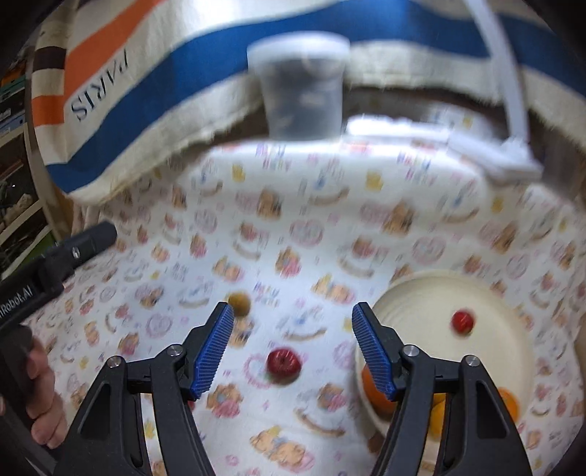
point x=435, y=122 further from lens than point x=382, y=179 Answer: yep
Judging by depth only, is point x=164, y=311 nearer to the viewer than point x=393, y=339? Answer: nope
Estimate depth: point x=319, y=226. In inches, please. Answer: approximately 9.0 inches
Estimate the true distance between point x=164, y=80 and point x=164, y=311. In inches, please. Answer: approximately 9.9 inches
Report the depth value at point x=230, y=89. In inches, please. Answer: approximately 7.1 inches
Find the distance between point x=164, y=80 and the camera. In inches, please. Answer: approximately 5.9 inches
